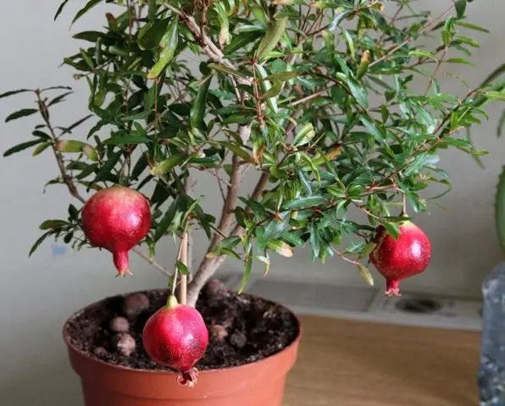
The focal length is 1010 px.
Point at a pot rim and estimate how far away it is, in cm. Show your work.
Pixel: (170, 371)
Edges: (63, 337), (297, 344)
Apparent size = √((297 − 63)² + (344 − 337)²) = 234 px
Real size ≈ 16.6 cm
Depth = focal length × real size ÷ apparent size = 1010 × 16.6 ÷ 234 = 71.6 cm
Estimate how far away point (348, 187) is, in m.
0.615
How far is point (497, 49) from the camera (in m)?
0.964
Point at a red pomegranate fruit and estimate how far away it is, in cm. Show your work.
Pixel: (176, 339)
Edges: (169, 298), (190, 386)
Apparent size = √((190 − 169)² + (386 − 298)²) = 90 px
Real size ≈ 5.3 cm
Depth = focal length × real size ÷ apparent size = 1010 × 5.3 ÷ 90 = 59.5 cm
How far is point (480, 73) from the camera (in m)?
0.971
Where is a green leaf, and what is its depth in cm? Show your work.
Pixel: (166, 49)
Edges: (153, 78), (177, 18)
Apparent size = √((177 − 153)² + (78 − 18)²) = 65 px
Real size ≈ 3.6 cm
Depth = focal length × real size ÷ apparent size = 1010 × 3.6 ÷ 65 = 55.9 cm
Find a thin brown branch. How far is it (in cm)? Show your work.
Pixel: (411, 38)
Edges: (369, 67), (453, 8)
Apparent size = √((453 − 369)² + (67 − 8)²) = 103 px
Real size ≈ 7.5 cm
Depth = focal length × real size ÷ apparent size = 1010 × 7.5 ÷ 103 = 73.5 cm
